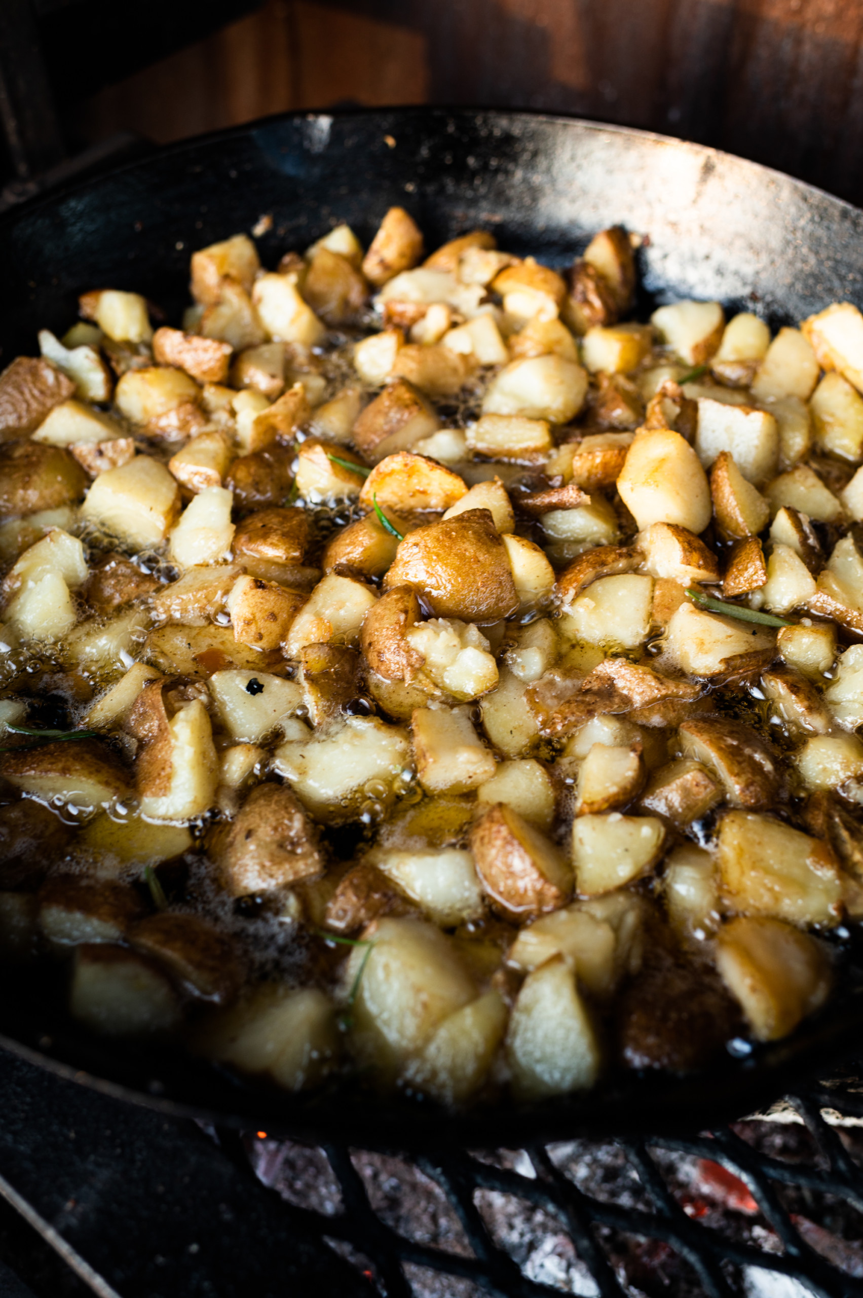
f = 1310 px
<question>Along whichever side is longest, how long is the green herb sprig at (737, 610), in inches? Say it as you would aloud.</question>
<answer>one inch</answer>
<question>Would you mind estimating how wide the pale white potato cube at (405, 989) is, in inches? Say it as you would aloud.</question>
<answer>one inch</answer>
